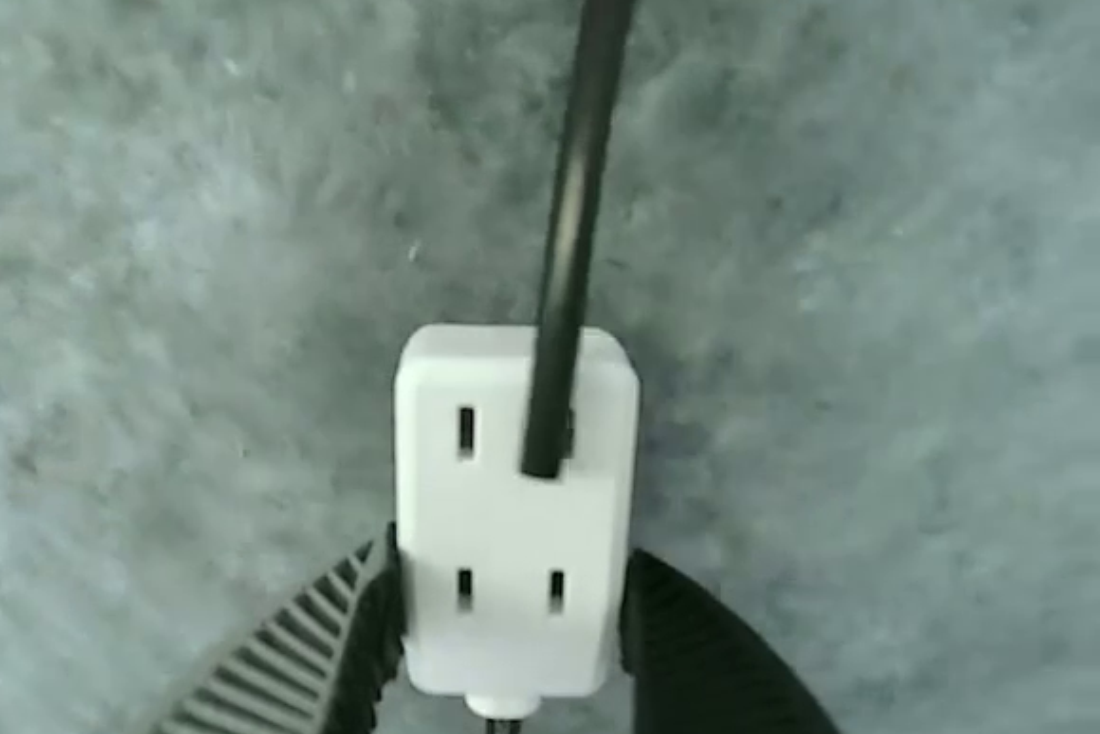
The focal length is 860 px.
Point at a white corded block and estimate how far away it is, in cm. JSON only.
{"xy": [516, 558], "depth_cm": 10.8}
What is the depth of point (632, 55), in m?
0.103
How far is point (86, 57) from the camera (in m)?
0.103
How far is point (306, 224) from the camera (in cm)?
11.0
